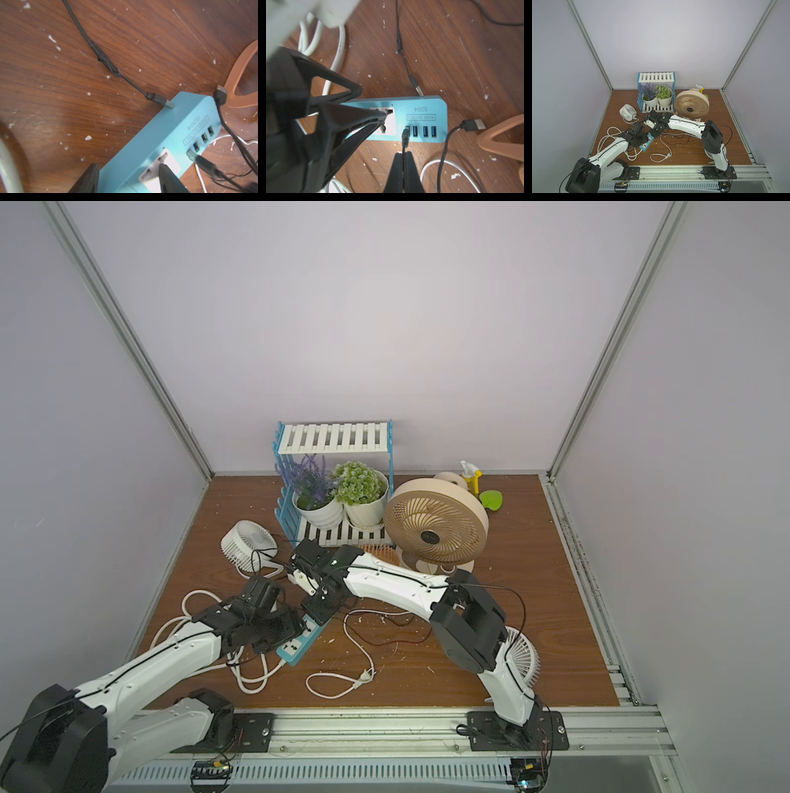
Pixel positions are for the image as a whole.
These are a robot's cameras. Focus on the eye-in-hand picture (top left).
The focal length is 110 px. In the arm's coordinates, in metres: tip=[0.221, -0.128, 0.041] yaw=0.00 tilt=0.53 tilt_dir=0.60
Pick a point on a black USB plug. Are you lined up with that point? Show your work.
Black USB plug: pixel (192, 154)
Where the gripper would land: (127, 161)
Error right in the picture ≈ 0.058 m
Error up in the picture ≈ 0.001 m
Picture right, in the arm's axes = (cos(yaw), sin(yaw)) = (cos(0.00), sin(0.00)) = (1.000, 0.000)
Picture up, in the arm's axes = (-sin(yaw), cos(yaw)) = (0.000, 1.000)
Move = error right × picture right + error up × picture up = 0.058 × (1.000, 0.000) + 0.001 × (0.000, 1.000) = (0.058, 0.001) m
Target = tip + move = (0.221, -0.128) + (0.058, 0.001) = (0.279, -0.127) m
Length of the move = √(0.058² + 0.001²) = 0.058 m
Lined up (within 0.02 m)? 0.058 ≥ 0.02, so no
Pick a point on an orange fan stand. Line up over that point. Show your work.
Orange fan stand: pixel (237, 69)
Where the gripper would land: (127, 161)
Error right in the picture ≈ 0.178 m
Error up in the picture ≈ 0.080 m
Picture right, in the arm's axes = (cos(yaw), sin(yaw)) = (cos(0.00), sin(0.00)) = (1.000, 0.000)
Picture up, in the arm's axes = (-sin(yaw), cos(yaw)) = (0.000, 1.000)
Move = error right × picture right + error up × picture up = 0.178 × (1.000, 0.000) + 0.080 × (0.000, 1.000) = (0.178, 0.080) m
Target = tip + move = (0.221, -0.128) + (0.178, 0.080) = (0.399, -0.048) m
Length of the move = √(0.178² + 0.080²) = 0.195 m
Already lined up (within 0.02 m)? 0.195 ≥ 0.02, so no
